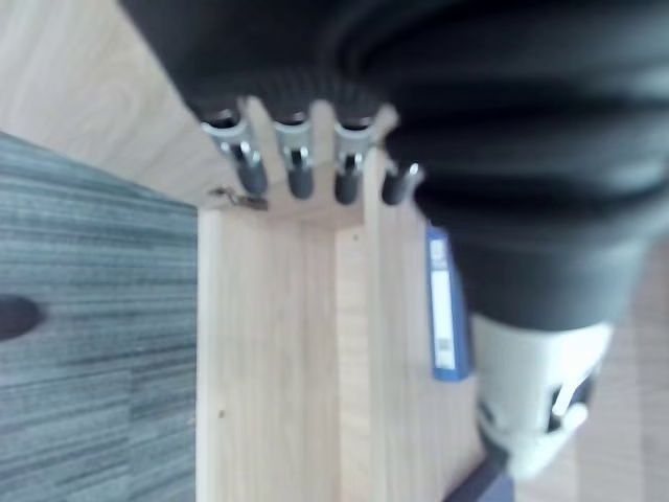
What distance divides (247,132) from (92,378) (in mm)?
627

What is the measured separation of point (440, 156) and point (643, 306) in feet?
2.03

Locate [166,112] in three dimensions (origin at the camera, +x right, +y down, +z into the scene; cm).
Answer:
(-18.9, -15.6, 33.9)

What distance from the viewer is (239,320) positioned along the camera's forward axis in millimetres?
673

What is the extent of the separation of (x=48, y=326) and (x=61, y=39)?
17.50 inches

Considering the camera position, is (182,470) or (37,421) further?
(182,470)

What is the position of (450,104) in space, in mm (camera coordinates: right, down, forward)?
(16, -24, 49)

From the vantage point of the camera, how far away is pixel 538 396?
0.224 feet

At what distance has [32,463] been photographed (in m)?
0.47

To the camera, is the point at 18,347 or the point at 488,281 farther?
the point at 18,347

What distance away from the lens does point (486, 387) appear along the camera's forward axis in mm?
77

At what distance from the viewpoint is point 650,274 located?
0.47 metres

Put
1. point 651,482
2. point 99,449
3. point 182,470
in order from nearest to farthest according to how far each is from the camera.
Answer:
1. point 651,482
2. point 99,449
3. point 182,470

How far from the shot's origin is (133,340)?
1.924ft

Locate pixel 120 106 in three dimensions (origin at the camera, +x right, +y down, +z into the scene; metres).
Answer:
(-0.239, -0.163, 0.339)

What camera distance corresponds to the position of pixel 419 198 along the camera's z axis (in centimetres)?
6.6

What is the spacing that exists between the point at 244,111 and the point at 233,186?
1.459ft

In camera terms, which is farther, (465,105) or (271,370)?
(271,370)

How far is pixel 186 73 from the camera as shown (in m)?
0.07

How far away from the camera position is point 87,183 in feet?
1.81

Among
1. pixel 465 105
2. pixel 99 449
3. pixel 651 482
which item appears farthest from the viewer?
pixel 99 449

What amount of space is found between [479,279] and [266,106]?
0.222 feet

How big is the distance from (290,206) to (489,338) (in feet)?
1.98
